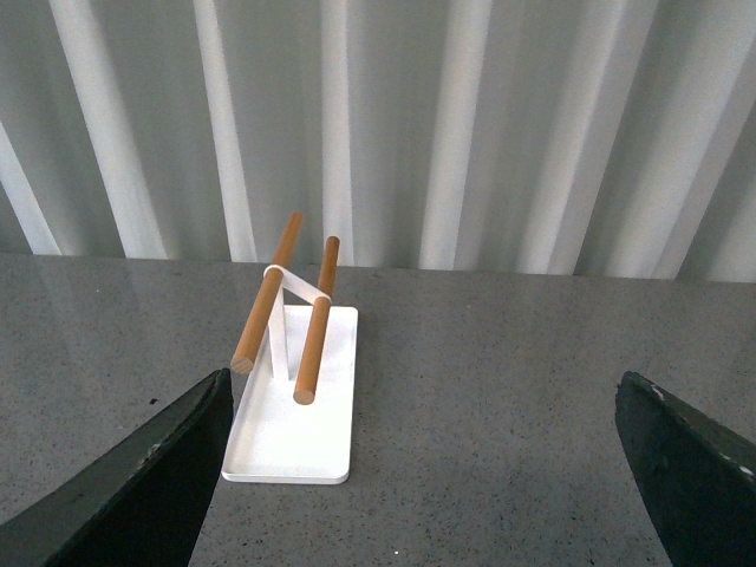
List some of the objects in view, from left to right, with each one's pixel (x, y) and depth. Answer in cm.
wooden rod: [245, 356], 31.6 cm
white plastic stand: [273, 438], 42.6 cm
wooden rod: [305, 390], 32.9 cm

